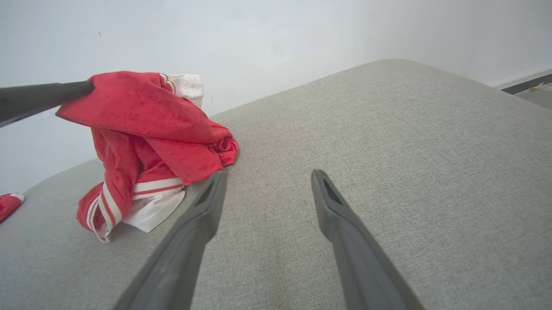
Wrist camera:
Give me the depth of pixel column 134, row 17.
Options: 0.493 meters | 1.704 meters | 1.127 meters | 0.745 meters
0.493 meters

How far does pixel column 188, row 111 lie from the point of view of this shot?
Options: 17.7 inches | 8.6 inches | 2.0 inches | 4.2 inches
8.6 inches

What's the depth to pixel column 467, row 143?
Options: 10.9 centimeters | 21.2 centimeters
21.2 centimeters

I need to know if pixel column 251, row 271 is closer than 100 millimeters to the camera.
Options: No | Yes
No

